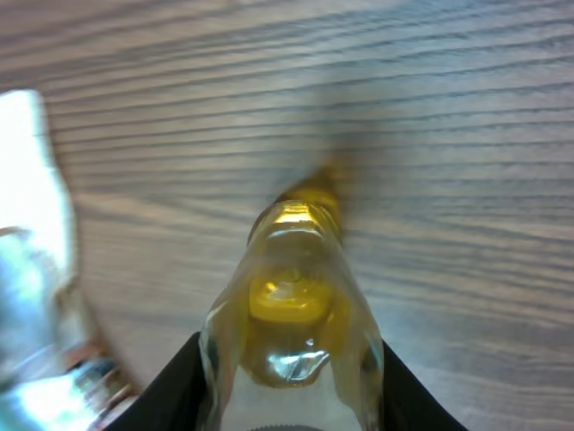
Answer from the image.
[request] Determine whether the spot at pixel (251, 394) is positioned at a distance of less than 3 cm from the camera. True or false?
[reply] False.
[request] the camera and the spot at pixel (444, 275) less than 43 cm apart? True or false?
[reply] True.
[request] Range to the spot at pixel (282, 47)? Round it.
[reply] 19 cm.
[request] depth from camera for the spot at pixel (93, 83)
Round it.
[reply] 21 cm.
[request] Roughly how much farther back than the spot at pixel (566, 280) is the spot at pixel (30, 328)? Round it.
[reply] 4 cm.
